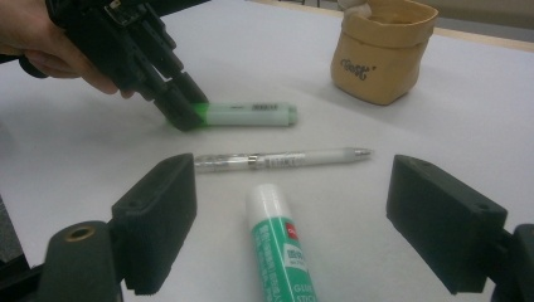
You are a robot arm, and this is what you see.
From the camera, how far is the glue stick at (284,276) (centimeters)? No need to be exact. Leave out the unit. 13
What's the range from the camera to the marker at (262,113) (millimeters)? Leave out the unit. 250
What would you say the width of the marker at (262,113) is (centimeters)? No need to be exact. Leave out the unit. 2
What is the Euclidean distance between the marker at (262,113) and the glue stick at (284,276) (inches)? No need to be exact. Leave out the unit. 6
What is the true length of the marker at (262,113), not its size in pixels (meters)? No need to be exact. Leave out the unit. 0.09
